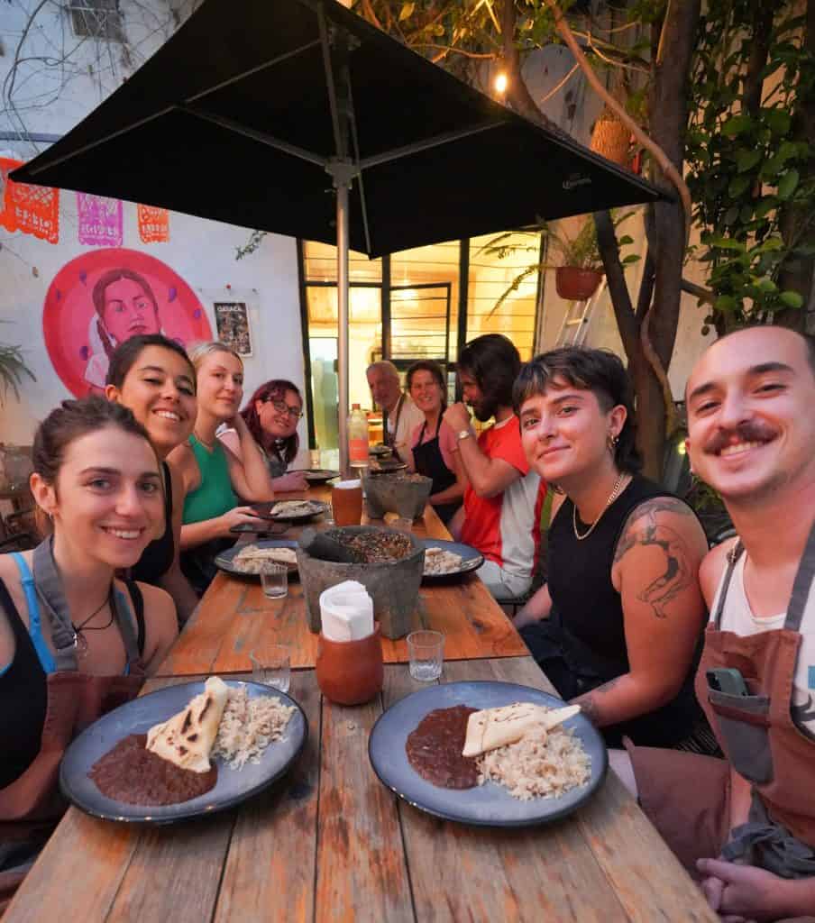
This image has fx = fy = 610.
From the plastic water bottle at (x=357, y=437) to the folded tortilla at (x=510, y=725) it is 1.51 metres.
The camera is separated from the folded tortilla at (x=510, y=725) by 0.71 metres.
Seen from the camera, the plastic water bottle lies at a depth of 2.14 metres.
